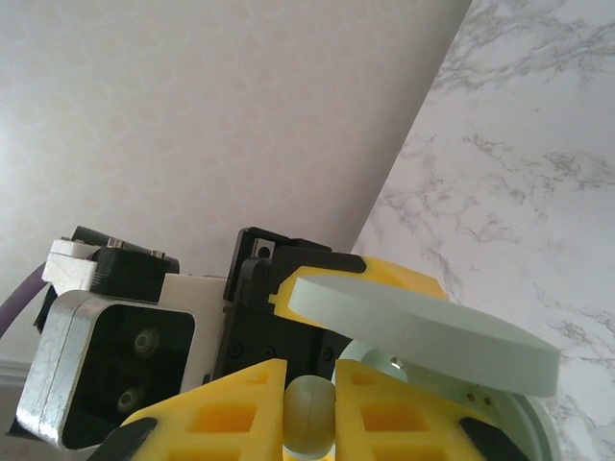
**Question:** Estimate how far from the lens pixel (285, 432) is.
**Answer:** It's 3.2 in away.

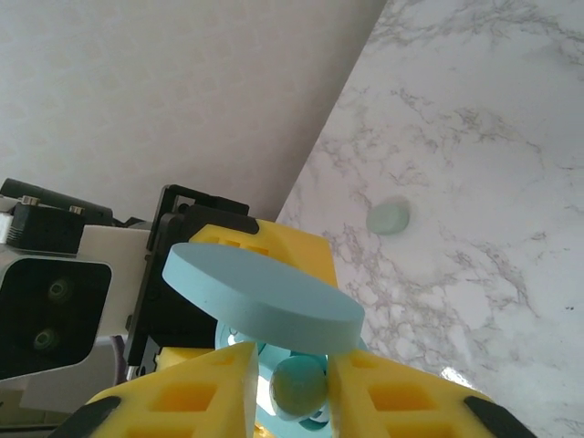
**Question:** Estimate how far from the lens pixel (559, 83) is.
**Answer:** It's 14.7 in away.

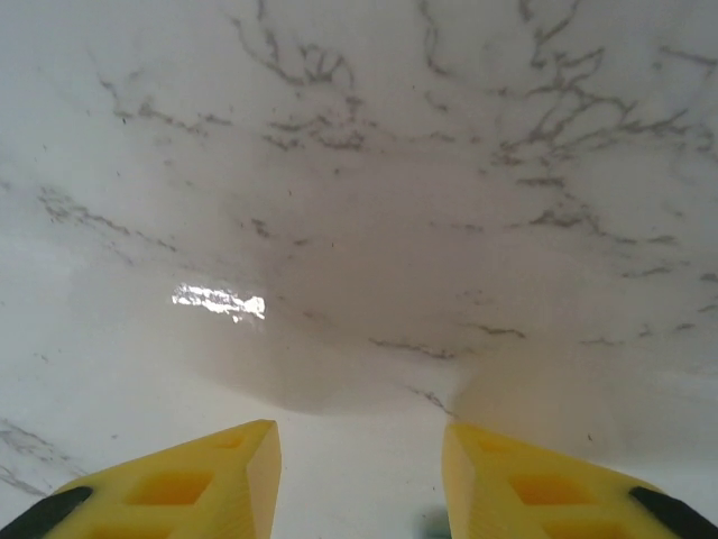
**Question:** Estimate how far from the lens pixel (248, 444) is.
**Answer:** It's 3.1 in away.

